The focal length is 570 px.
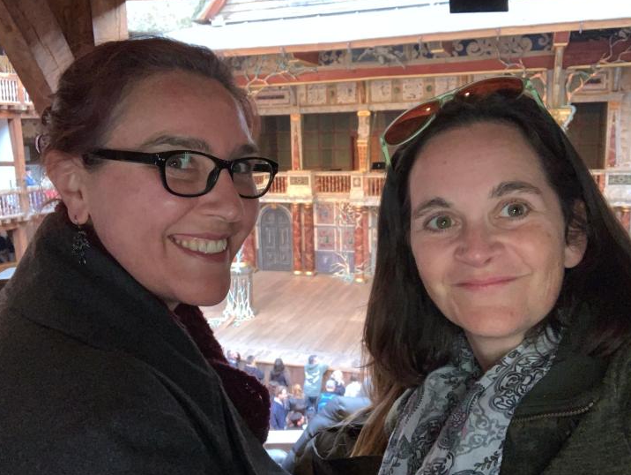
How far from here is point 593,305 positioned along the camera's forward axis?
1.01 m

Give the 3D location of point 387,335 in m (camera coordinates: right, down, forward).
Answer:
(0.17, 0.23, 1.34)

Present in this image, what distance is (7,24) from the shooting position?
1.66 metres

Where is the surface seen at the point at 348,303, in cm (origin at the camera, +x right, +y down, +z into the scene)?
(57, 114, 988)

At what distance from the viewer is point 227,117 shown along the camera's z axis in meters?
1.01

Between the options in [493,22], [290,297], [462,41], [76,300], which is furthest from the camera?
[290,297]

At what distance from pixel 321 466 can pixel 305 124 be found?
10.9 metres

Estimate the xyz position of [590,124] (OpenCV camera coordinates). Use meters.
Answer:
(4.86, -1.98, 10.06)

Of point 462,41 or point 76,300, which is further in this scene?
point 462,41

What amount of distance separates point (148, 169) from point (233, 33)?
779 cm

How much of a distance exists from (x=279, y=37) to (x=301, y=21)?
1171 mm

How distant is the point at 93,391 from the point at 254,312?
9.15 meters

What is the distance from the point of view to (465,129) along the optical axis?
1.04 metres

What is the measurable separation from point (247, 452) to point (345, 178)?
9.76 meters

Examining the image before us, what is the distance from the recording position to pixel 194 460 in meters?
0.82

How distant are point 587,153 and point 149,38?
10.6 m

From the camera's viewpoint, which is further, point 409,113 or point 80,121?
point 409,113

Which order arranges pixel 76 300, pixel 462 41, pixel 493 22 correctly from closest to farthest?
pixel 76 300 < pixel 493 22 < pixel 462 41

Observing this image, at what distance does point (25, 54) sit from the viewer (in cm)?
171

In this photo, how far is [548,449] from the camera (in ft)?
2.81

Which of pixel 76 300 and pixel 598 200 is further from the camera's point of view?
pixel 598 200

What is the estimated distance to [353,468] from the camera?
1.19 meters

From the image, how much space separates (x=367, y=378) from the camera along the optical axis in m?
1.55
